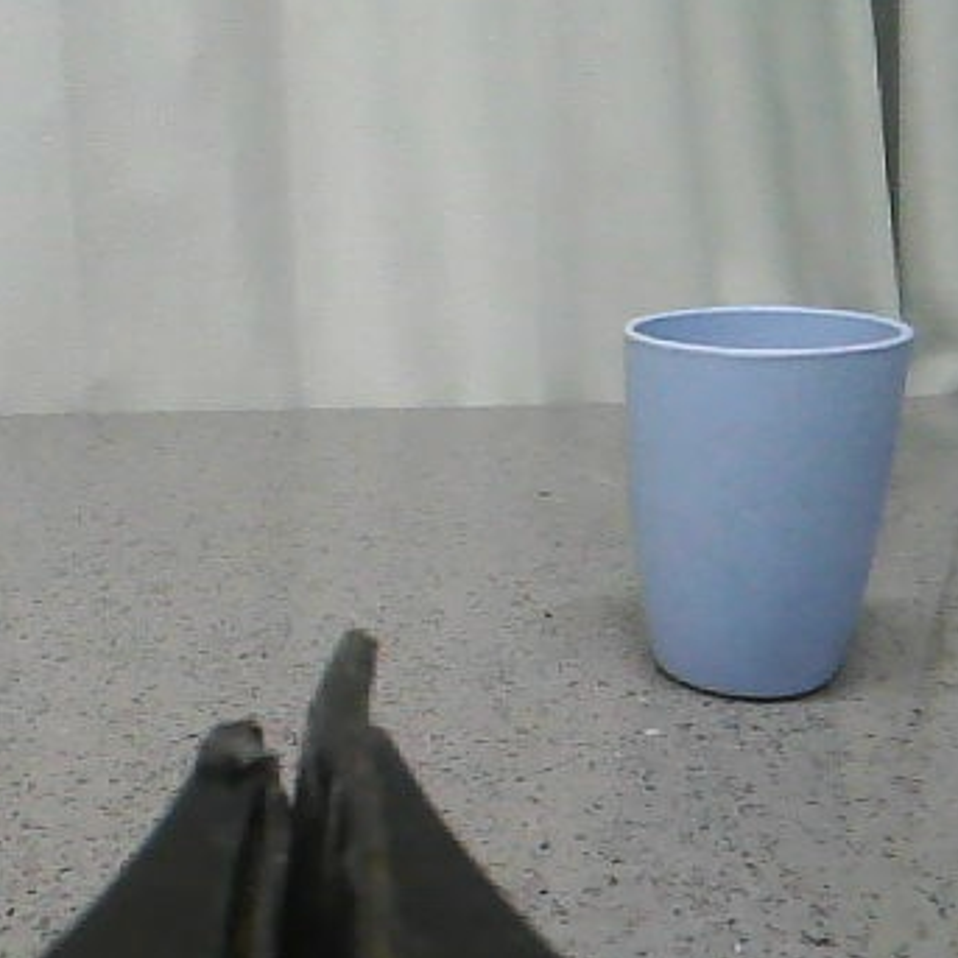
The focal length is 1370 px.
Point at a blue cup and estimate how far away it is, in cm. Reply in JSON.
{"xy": [763, 495], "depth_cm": 37.4}
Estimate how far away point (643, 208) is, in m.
0.763
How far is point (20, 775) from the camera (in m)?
0.373
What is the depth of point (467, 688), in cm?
41.9
